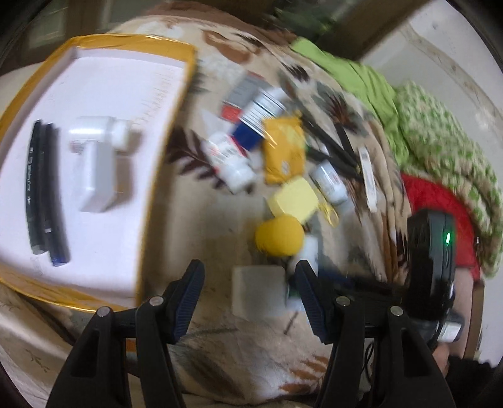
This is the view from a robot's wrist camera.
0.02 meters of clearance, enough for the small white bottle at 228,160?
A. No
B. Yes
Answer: A
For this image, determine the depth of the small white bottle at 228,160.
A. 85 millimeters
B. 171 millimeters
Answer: B
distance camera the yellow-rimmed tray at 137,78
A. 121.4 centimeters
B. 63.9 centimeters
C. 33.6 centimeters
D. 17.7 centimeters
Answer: D
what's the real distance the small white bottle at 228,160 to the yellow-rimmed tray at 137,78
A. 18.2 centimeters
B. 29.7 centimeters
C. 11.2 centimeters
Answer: A
